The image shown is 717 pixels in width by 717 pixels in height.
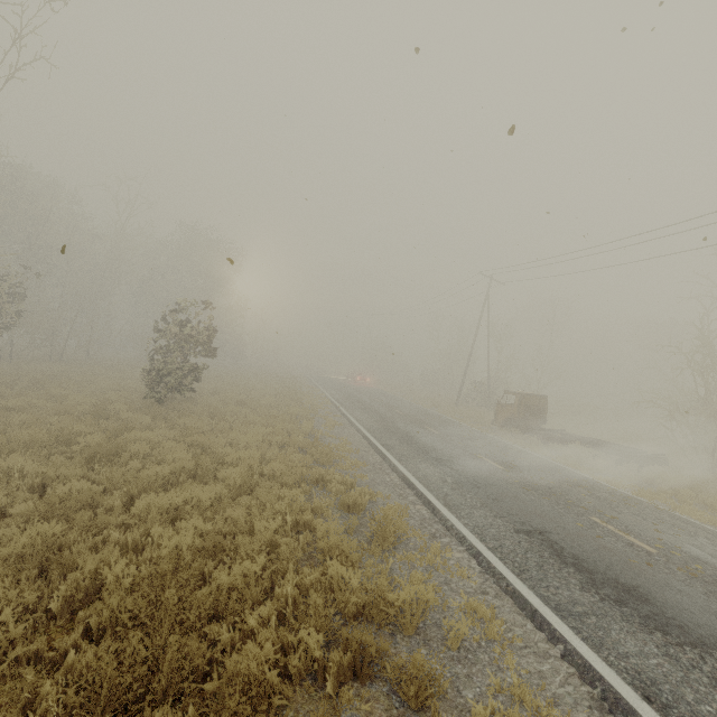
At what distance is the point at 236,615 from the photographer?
4398mm

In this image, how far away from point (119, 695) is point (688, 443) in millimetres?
21849

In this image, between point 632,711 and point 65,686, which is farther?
point 632,711

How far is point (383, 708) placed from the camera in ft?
11.5

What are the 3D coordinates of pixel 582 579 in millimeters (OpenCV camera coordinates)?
(3658, 3621, 5867)

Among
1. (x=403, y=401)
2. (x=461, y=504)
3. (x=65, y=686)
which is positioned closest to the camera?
(x=65, y=686)

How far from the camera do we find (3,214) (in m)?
22.5

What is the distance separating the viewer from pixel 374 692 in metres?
3.66

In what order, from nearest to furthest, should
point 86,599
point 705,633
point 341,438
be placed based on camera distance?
point 86,599 < point 705,633 < point 341,438

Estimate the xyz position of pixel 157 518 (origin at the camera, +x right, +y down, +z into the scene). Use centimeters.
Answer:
(-341, 271, 608)

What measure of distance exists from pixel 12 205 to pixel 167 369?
69.7ft

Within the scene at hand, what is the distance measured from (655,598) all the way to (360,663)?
4937mm

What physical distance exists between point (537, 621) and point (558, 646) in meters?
0.42

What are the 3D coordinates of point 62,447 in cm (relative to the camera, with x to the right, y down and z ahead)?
(-757, 227, 916)

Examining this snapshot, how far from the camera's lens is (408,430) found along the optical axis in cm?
1664

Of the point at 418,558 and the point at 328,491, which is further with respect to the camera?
the point at 328,491

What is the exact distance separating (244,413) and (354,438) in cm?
510

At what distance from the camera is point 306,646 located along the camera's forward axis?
385cm

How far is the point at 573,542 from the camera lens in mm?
7113

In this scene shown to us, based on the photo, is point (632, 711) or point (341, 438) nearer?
point (632, 711)

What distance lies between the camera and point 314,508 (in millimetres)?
7516
